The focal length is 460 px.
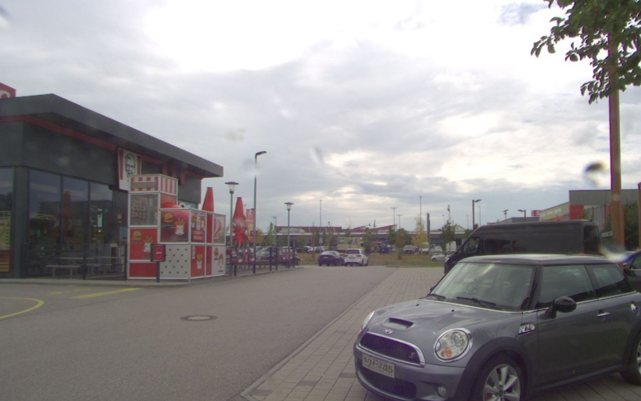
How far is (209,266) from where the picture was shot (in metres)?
18.0

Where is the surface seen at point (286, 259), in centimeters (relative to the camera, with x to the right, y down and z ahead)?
(-206, 346, 2782)

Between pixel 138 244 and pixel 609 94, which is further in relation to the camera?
pixel 138 244

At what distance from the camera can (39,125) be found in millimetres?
18757

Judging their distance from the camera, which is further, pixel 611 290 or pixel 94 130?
pixel 94 130

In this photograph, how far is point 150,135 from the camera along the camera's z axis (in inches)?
924

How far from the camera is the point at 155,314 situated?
9.72 m

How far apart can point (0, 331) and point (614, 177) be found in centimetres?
1083

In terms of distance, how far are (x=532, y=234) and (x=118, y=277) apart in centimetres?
1674

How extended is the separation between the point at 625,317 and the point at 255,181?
20.1 m

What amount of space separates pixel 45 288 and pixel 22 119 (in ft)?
23.7

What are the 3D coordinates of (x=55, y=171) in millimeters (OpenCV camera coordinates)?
(-10830, -1083, 19571)

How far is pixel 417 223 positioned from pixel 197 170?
55266 mm

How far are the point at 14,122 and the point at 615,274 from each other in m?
20.3

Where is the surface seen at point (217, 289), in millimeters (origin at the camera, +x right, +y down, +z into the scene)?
(-3327, 2810, 14992)

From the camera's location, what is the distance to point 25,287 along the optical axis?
14920 millimetres

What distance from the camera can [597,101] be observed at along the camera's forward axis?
3.71 metres

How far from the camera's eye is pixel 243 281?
1849 centimetres

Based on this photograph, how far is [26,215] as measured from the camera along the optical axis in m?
18.1

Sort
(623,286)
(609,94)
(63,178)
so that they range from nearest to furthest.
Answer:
1. (609,94)
2. (623,286)
3. (63,178)

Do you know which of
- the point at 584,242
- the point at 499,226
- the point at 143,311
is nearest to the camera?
the point at 143,311

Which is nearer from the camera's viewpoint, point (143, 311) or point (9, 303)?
point (143, 311)

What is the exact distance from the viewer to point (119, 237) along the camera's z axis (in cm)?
2342
